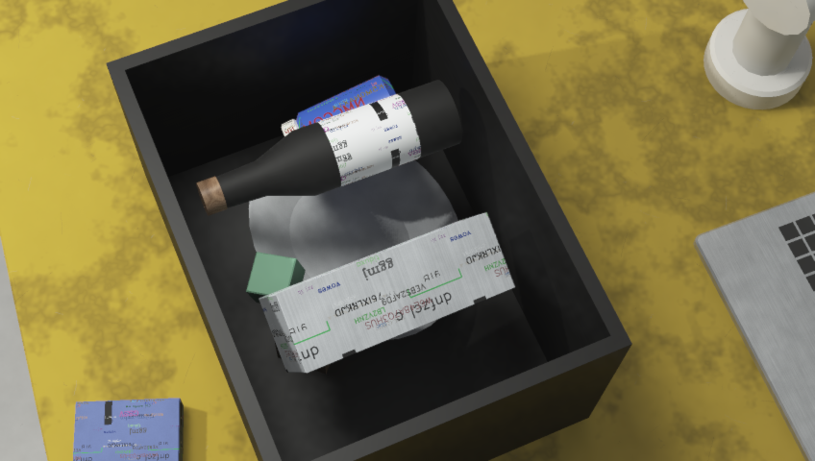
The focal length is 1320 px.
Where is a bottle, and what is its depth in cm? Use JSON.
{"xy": [343, 149], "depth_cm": 112.2}
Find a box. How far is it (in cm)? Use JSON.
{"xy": [386, 294], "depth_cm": 108.4}
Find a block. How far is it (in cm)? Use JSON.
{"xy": [273, 275], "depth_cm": 114.0}
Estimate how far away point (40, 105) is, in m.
1.352
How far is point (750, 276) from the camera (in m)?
1.287
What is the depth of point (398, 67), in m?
1.319
